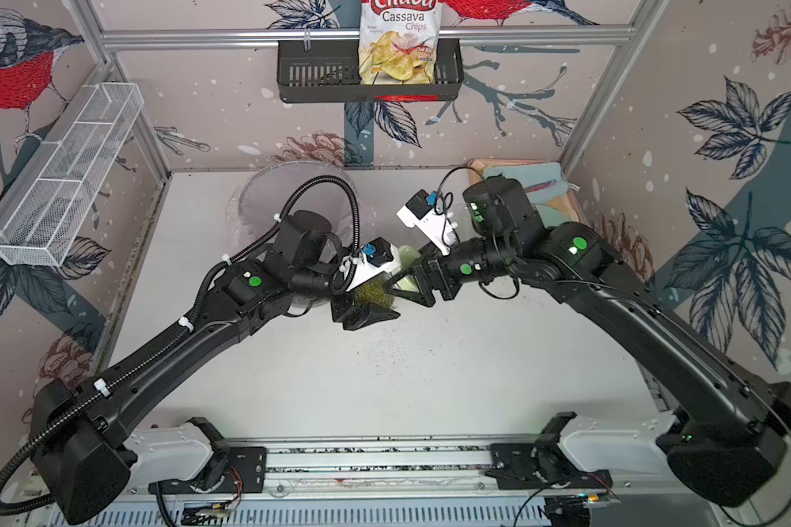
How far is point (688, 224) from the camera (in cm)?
82.2
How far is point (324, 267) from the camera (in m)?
0.62
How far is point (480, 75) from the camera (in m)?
1.06
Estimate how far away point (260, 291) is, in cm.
52.0
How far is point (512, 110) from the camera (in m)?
1.15
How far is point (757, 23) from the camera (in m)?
0.68
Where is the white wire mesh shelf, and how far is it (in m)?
(105, 117), 0.929 m
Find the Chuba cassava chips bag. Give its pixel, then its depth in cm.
(400, 4), 85.9 cm
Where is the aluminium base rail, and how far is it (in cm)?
(410, 470), 75.5 cm
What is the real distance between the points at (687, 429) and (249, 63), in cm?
102.8
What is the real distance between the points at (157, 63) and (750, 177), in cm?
121.5
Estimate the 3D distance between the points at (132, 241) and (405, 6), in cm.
91.2
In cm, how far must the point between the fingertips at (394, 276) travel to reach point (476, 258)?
14.5
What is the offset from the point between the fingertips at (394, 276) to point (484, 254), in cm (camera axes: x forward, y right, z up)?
-9.9, 10.8, 4.5
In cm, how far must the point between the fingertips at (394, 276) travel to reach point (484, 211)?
19.6
